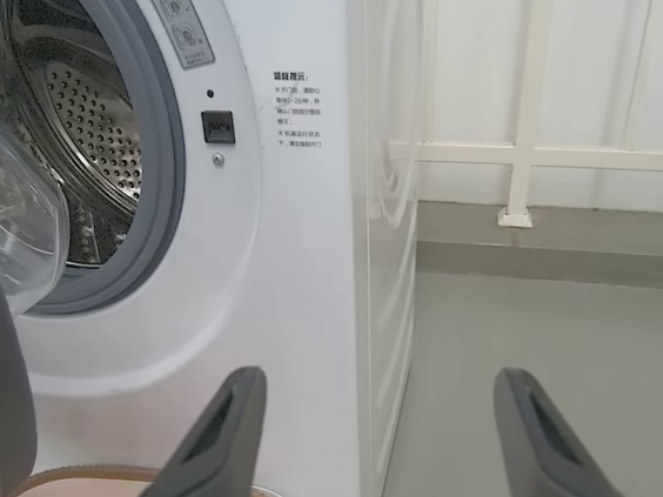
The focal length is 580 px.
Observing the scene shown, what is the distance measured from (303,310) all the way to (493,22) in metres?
1.05

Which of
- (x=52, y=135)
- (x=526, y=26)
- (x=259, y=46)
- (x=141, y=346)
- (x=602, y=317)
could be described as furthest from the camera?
(x=526, y=26)

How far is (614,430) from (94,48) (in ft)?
2.91

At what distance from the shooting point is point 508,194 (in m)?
1.31

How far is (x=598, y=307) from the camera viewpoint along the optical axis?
1114mm

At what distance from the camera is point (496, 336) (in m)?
1.03

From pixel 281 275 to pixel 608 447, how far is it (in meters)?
0.58

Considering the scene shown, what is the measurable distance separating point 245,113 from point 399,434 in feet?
1.77

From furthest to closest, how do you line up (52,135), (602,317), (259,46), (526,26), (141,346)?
(526,26) → (602,317) → (52,135) → (141,346) → (259,46)

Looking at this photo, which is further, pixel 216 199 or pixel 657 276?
pixel 657 276

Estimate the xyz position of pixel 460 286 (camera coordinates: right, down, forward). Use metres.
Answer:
(0.272, 0.081, 1.217)

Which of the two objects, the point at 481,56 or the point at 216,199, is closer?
the point at 216,199

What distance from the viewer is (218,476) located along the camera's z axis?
0.263 ft

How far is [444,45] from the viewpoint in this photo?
1329 mm

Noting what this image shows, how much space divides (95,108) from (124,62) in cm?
48.3

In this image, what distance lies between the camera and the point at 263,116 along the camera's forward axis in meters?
0.40

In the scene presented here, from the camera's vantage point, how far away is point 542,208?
1.43m

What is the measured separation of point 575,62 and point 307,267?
1.15 m

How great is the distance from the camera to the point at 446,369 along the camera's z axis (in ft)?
3.07

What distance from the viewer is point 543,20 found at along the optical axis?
45.43 inches

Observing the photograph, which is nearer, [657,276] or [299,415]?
[299,415]

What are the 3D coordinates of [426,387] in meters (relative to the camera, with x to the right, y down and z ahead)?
(0.149, 0.220, 0.892)

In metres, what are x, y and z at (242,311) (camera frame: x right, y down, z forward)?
(-0.071, 0.051, 0.462)
